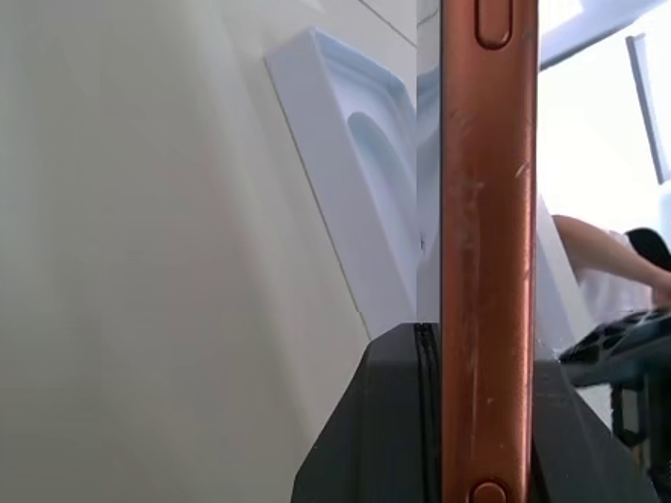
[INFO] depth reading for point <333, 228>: 22.1 cm
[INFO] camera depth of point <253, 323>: 16.3 cm
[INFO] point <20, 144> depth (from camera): 12.5 cm
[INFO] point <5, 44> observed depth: 13.3 cm
